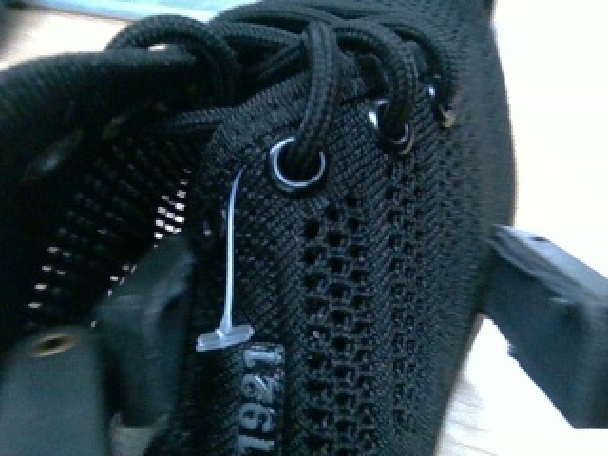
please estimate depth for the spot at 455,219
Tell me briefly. Roughly 10.4cm.
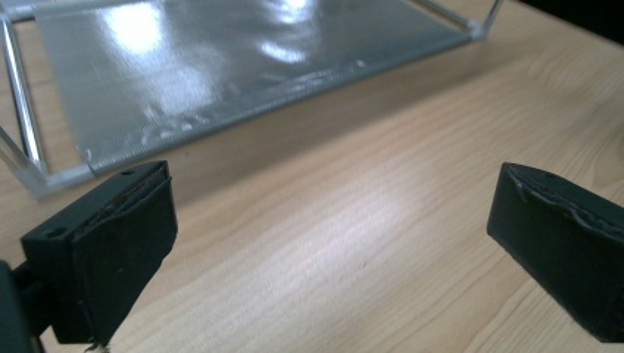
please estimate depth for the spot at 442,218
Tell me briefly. Roughly 22.3cm.
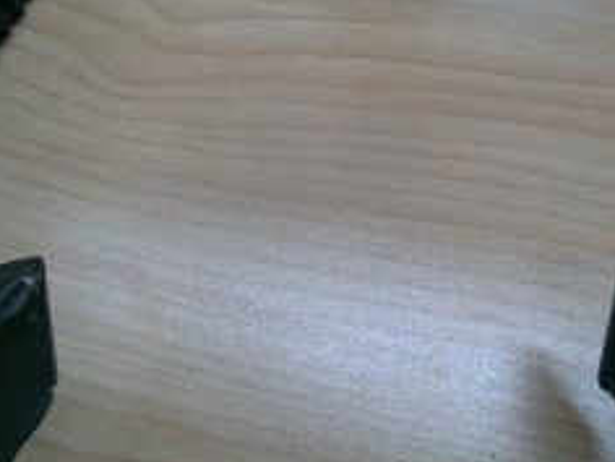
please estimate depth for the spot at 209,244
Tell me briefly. Roughly 12.5cm.
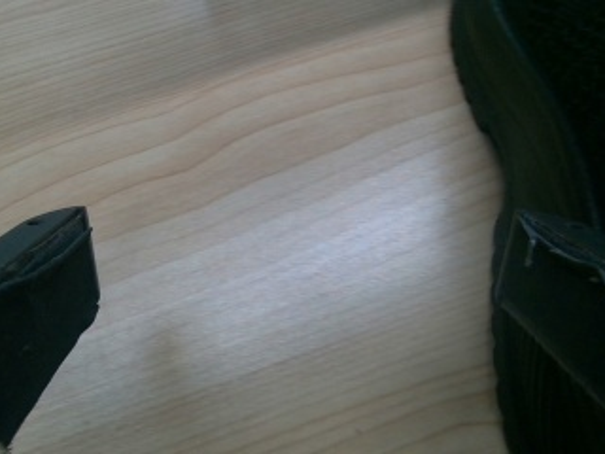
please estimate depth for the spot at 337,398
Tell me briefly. Roughly 11.3cm.
